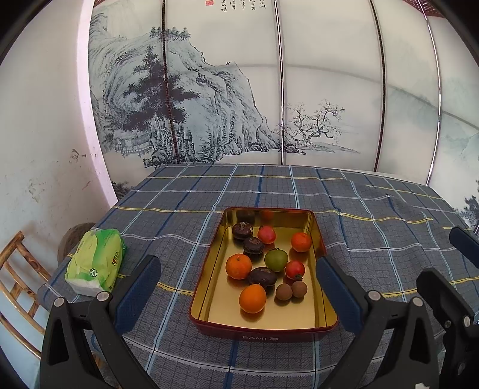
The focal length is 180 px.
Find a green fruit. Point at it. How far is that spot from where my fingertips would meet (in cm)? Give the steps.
Where the fingertips would meet: pixel (237, 251), depth ≈ 13.1 cm
Green fruit: pixel (277, 257), depth ≈ 27.6 cm
Forward = object depth - fingertip depth = 27.6 - 13.1 = 14.5 cm
Right of the fingertips ≈ 6.1 cm
Down from the fingertips ≈ 5.0 cm
Distance = √(forward² + right² + down²) = √(14.5² + 6.1² + 5.0²) = 16.5 cm
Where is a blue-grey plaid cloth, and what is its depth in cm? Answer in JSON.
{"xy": [385, 229], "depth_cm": 33.8}
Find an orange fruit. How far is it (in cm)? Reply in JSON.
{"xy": [253, 295], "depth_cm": 21.7}
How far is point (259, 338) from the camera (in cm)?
17.4
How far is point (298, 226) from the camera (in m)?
0.368
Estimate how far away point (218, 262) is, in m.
0.300
